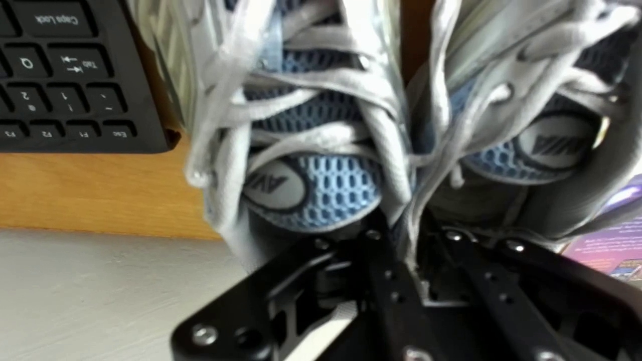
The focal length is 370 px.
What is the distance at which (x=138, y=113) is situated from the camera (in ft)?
0.613

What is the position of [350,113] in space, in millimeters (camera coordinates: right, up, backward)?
(7, 19, -102)

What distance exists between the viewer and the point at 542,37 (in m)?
0.095

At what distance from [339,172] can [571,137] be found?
7.0 centimetres

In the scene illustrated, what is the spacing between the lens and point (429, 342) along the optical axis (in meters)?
0.072

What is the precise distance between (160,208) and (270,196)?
0.652ft

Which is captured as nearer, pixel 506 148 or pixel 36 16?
pixel 506 148

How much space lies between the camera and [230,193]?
0.348 feet

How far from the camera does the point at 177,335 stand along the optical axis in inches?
3.21

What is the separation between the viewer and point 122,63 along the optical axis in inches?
6.69

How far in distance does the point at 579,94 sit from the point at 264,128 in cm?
8.7

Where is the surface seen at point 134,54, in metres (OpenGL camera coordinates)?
(-0.087, 0.058, -0.168)

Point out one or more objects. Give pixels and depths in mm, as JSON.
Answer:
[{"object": "keyboard", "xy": [75, 75], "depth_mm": 171}]

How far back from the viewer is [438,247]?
12.3 cm

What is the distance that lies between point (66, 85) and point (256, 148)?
0.422ft

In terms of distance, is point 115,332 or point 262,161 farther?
point 115,332

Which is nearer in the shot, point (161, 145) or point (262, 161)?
point (262, 161)

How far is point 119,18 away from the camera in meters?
0.158
